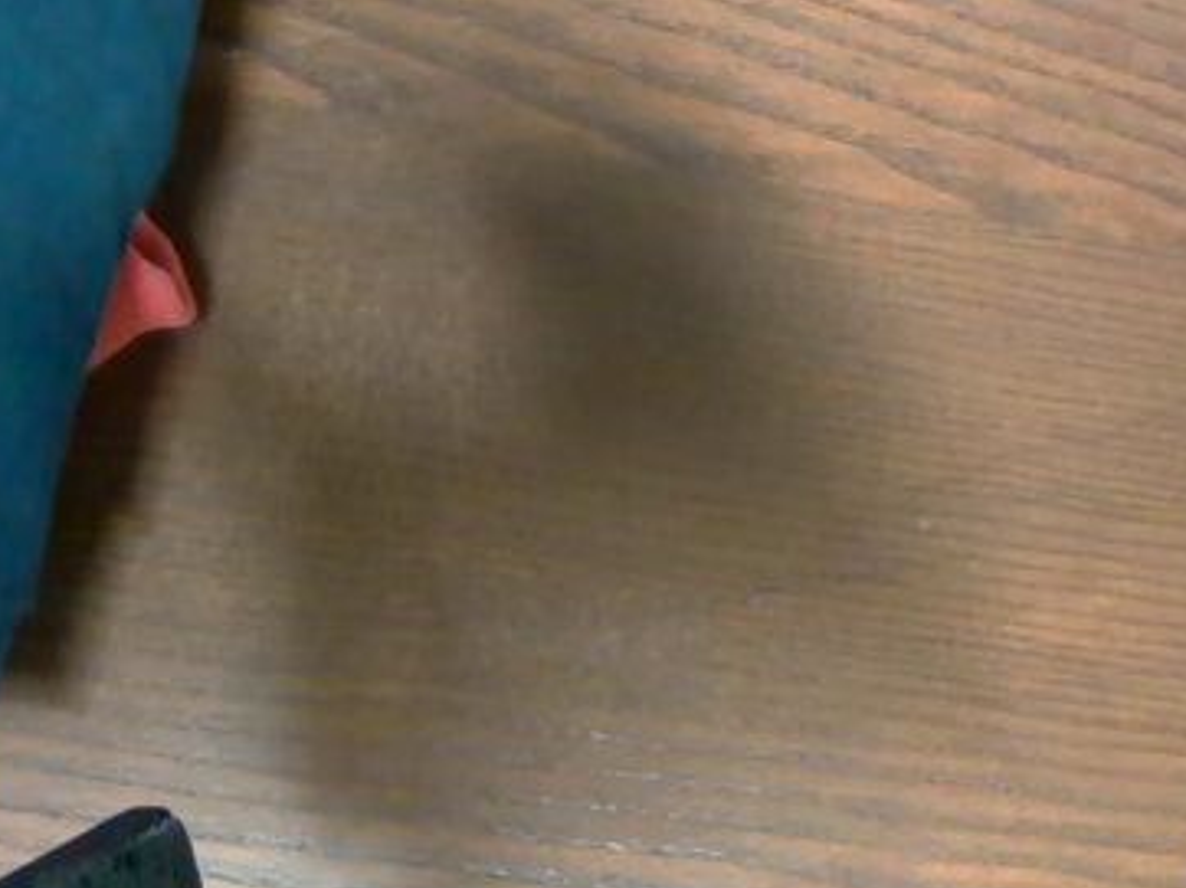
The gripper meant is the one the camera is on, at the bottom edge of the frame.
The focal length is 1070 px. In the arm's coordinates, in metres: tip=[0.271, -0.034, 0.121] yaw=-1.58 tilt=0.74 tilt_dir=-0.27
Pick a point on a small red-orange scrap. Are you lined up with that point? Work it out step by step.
Small red-orange scrap: at (142, 283)
Going straight down, the gripper lands at: (549, 803)
Error right in the image: about -0.084 m
Error up in the image: about 0.096 m
Image right, in the arm's axes = (cos(yaw), sin(yaw)) = (cos(-1.58), sin(-1.58)) = (-0.009, -1.000)
Image up, in the arm's axes = (-sin(yaw), cos(yaw)) = (1.000, -0.009)
Move = error right * image right + error up * image up = -0.084 * (-0.009, -1.000) + 0.096 * (1.000, -0.009) = (0.097, 0.083) m
Target = tip + move = (0.271, -0.034) + (0.097, 0.083) = (0.368, 0.049) m
Length of the move = sqrt(0.097^2 + 0.083^2) = 0.128 m
Lined up (within 0.02 m)? 0.128 >= 0.02, so no
